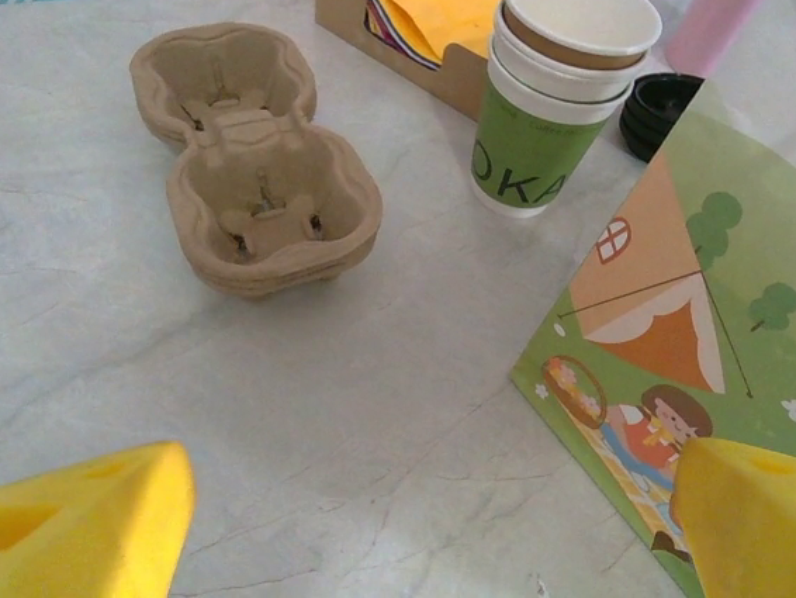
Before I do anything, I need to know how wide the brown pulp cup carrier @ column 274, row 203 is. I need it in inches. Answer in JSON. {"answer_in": 3.7}
